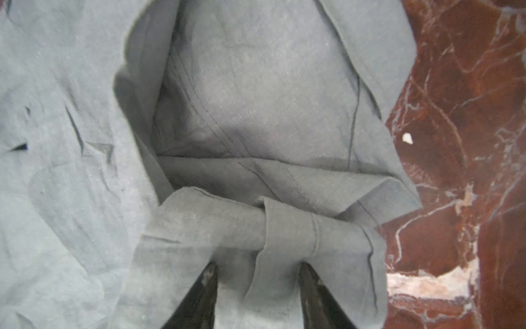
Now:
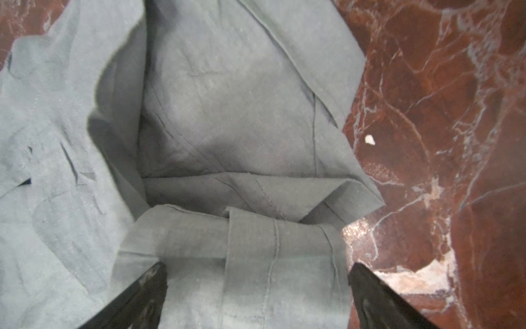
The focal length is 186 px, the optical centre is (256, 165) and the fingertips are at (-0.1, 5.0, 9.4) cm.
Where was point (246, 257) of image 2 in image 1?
[283, 251]
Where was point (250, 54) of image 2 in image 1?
[295, 30]
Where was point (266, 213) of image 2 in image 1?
[297, 205]
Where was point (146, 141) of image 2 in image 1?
[164, 114]
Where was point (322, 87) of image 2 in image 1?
[370, 75]
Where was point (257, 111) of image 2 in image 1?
[294, 94]
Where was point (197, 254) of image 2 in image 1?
[230, 244]
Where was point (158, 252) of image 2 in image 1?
[187, 239]
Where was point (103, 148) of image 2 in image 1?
[127, 114]
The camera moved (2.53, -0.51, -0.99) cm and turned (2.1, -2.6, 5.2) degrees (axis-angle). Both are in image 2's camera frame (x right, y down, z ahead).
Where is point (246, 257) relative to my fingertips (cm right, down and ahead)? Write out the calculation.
Same point in image 1: (283, 251)
Lens distortion: small
Without the rotation = (283, 251) rotated by (-2.1, 2.6, -5.2) degrees = (300, 257)
Parallax in x = 300 − 246 = 54 px
Pixels from centre = 300 − 256 = 44 px
Depth = (focal length × move right − pixels from centre × move ahead) ÷ parallax = (186 × 2.53 − 44 × (-0.99)) ÷ 54 = (470.58 − (-43.56)) ÷ 54 = 514.14 ÷ 54 = 9.5 cm
Right of the camera ≈ -0.5 cm
Down from the camera ≈ 4.4 cm
From the fingertips = (right, down, depth) − fingertips = (-0.5, 4.4, 9.5) − (-0.1, 5.0, 9.4) = (-0.4, -0.6, 0.1) cm
Between the fingers? yes
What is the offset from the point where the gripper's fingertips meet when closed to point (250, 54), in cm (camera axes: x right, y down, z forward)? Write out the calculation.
Same point in image 1: (295, 30)
Lens distortion: small
Without the rotation = (295, 30) rotated by (-2.1, 2.6, -5.2) degrees = (291, 36)
Parallax in x = 291 − 250 = 41 px
Pixels from centre = 291 − 256 = 35 px
Depth = (focal length × move right − pixels from centre × move ahead) ÷ parallax = (186 × 2.53 − 35 × (-0.99)) ÷ 41 = (470.58 − (-34.65)) ÷ 41 = 505.23 ÷ 41 = 12.3 cm
Right of the camera ≈ -0.3 cm
Down from the camera ≈ -6.9 cm
From the fingertips = (right, down, depth) − fingertips = (-0.3, -6.9, 12.3) − (-0.1, 5.0, 9.4) = (-0.2, -11.9, 2.9) cm
Between the fingers? no
